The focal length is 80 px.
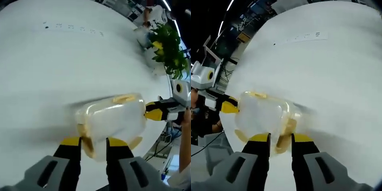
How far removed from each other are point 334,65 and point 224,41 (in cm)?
598.2

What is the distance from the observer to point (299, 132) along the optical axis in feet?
0.576

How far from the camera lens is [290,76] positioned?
0.241 m

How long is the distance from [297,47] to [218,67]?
745mm

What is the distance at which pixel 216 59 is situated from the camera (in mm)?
543

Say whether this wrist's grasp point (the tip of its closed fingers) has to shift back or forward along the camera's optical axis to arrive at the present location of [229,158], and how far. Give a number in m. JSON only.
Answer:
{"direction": "back", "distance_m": 0.086}

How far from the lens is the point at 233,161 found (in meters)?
0.040

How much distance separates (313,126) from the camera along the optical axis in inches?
6.49

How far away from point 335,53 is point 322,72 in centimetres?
7.3

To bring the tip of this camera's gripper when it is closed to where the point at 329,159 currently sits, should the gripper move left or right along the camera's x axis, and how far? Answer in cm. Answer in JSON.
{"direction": "right", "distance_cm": 3.8}

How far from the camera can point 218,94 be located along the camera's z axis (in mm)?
201

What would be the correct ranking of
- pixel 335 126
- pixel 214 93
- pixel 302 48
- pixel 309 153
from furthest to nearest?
1. pixel 302 48
2. pixel 214 93
3. pixel 335 126
4. pixel 309 153

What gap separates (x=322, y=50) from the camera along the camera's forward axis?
0.202 m

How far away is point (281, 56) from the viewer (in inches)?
11.51

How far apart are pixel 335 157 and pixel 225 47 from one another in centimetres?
614.7

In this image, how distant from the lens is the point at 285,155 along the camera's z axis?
17.3cm

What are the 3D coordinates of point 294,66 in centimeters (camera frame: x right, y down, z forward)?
(2.5, -8.6, 24.2)

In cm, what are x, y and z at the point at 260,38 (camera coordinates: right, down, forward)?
(-19.4, -45.2, 52.8)

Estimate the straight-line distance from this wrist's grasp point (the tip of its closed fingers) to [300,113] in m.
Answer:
0.072

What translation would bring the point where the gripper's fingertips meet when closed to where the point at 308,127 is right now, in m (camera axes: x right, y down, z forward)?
(0.049, 0.011, 0.041)

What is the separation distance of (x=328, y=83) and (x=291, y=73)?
0.369 ft

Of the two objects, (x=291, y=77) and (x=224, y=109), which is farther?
(x=291, y=77)

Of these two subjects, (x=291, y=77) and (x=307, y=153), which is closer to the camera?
(x=307, y=153)

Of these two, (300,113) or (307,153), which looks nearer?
(307,153)

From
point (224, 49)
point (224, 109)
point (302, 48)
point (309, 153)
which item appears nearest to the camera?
point (309, 153)

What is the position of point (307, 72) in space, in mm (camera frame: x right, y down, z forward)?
(57, -61, 212)

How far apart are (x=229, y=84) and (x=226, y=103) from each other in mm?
564
